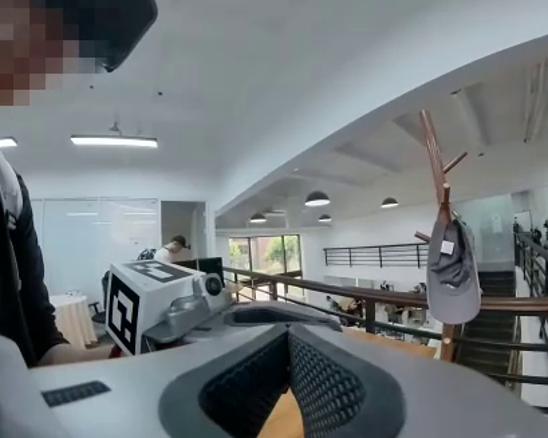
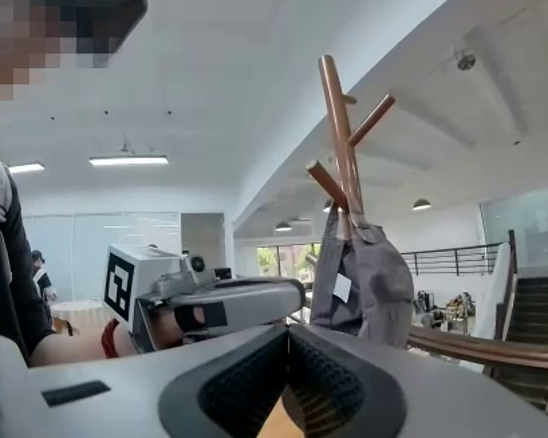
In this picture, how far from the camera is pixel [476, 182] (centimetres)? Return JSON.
{"estimate_cm": 402}
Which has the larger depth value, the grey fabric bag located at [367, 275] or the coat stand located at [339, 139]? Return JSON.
{"estimate": "coat stand"}
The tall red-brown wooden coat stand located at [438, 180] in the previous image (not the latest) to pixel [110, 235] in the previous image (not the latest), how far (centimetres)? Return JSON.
{"estimate_cm": 445}
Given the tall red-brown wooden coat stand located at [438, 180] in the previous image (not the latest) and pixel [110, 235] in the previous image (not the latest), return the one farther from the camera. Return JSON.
{"estimate": "pixel [110, 235] in the previous image (not the latest)"}
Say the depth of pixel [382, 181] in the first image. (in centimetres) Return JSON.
{"estimate_cm": 653}
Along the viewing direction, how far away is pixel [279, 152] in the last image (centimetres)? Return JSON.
{"estimate_cm": 192}
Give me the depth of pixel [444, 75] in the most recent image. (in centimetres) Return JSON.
{"estimate_cm": 199}
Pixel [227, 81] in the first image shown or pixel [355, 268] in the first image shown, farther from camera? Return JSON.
{"estimate": "pixel [355, 268] in the first image shown"}
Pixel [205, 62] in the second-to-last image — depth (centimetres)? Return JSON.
{"estimate_cm": 236}
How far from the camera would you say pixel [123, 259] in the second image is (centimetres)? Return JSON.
{"estimate_cm": 17}
